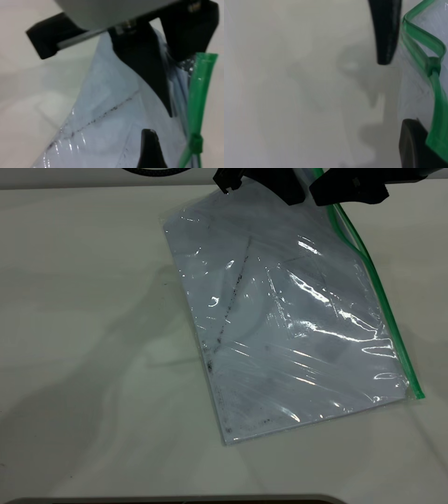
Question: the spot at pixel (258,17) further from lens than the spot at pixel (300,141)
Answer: yes

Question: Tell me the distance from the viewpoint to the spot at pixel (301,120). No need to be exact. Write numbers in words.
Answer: three hundred twenty-four millimetres

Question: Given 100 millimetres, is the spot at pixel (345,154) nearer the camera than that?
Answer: no

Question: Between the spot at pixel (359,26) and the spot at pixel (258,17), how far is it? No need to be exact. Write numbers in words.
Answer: one hundred eighty-six millimetres

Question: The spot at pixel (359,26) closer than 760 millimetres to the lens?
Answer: yes

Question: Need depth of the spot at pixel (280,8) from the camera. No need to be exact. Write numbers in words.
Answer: three hundred eighty-six millimetres

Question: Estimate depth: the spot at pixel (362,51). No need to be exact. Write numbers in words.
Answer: three hundred thirty-six millimetres

